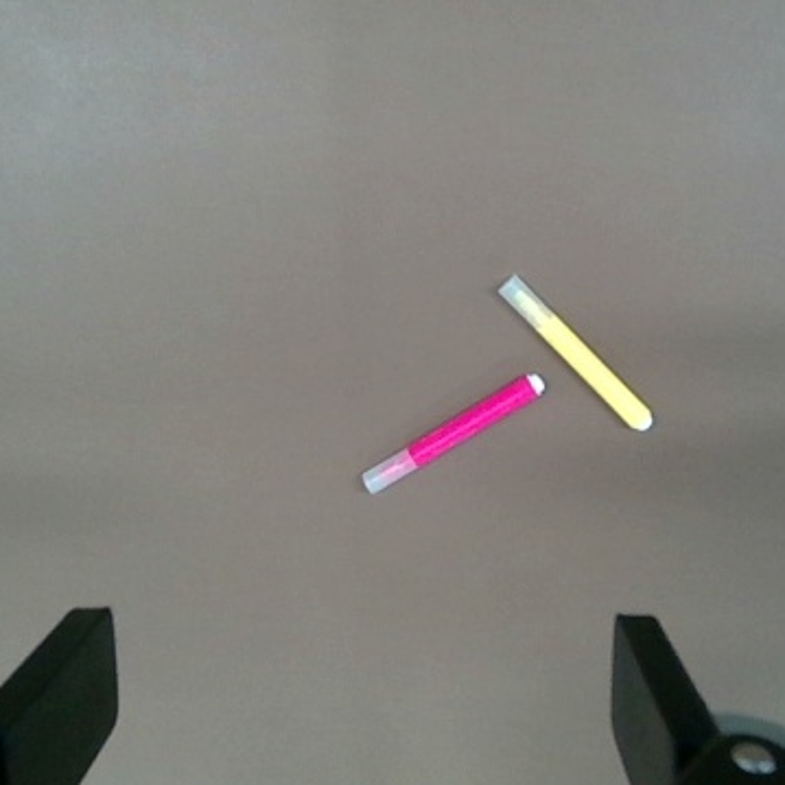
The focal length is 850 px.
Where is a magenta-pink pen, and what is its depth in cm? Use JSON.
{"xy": [525, 388], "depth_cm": 54.8}
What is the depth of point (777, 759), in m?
0.10
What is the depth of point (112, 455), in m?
0.56
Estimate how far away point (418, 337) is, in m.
0.55
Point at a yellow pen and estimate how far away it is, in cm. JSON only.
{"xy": [541, 318], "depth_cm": 53.9}
